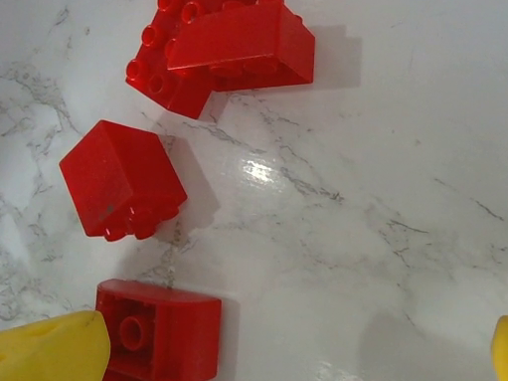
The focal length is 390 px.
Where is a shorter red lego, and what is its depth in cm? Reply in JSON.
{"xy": [254, 46], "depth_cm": 13.2}
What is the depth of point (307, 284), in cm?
15.1
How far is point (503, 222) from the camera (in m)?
0.124
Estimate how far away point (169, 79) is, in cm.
15.9
